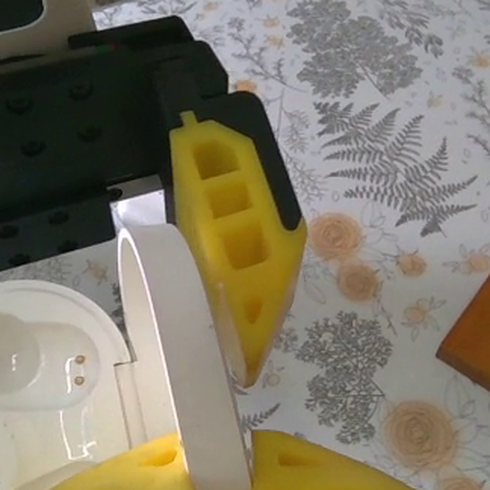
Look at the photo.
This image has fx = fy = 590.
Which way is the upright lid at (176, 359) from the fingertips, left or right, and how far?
Left 7 millimetres
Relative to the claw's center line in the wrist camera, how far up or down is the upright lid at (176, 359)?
Up 25 millimetres
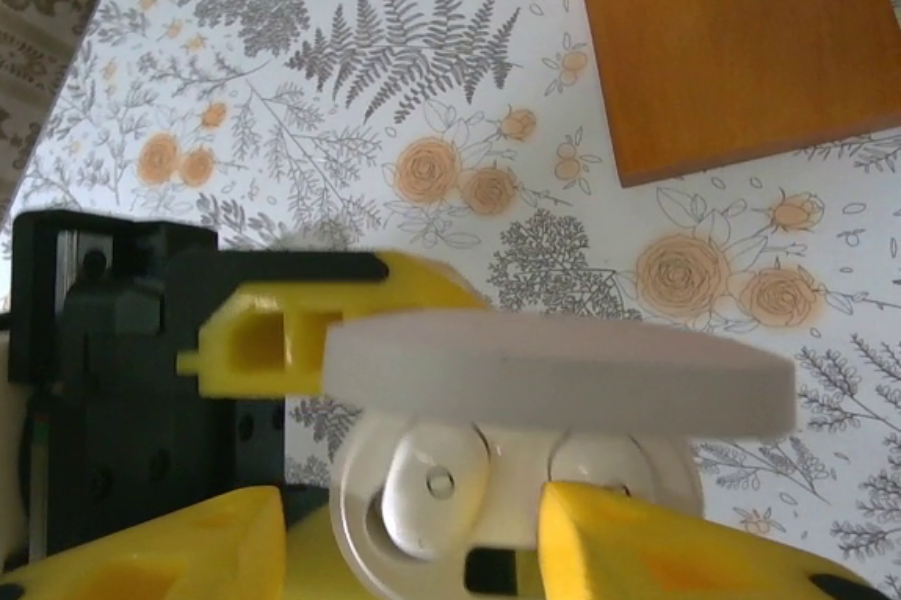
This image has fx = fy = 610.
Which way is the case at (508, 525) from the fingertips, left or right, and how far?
Right 15 millimetres
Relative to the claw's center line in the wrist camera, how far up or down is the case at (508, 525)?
Down 3 millimetres
